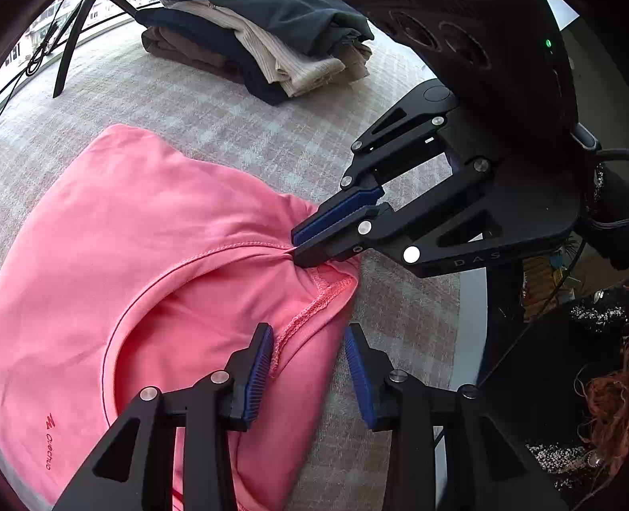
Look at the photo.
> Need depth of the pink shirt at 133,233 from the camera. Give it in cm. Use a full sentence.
From the lens, the pink shirt at 133,233 is about 10.7 cm away.
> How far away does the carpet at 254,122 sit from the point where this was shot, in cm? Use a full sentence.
From the viewpoint of this photo, the carpet at 254,122 is 20.2 cm away.
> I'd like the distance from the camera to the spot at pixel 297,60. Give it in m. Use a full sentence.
The distance from the camera to the spot at pixel 297,60 is 0.188 m.
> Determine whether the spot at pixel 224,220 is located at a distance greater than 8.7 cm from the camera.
Yes
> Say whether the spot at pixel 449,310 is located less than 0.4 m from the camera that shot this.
Yes
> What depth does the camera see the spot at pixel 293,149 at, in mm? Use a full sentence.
The spot at pixel 293,149 has a depth from the camera of 205 mm.
